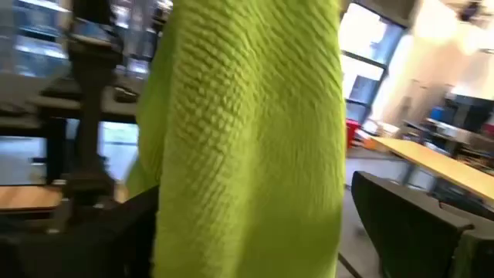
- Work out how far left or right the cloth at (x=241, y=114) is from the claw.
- Left 0.5 in
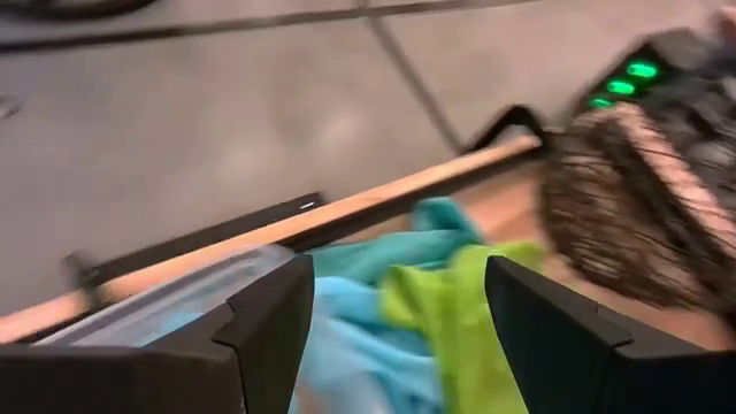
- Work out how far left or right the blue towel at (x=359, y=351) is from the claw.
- Left 0.8 in
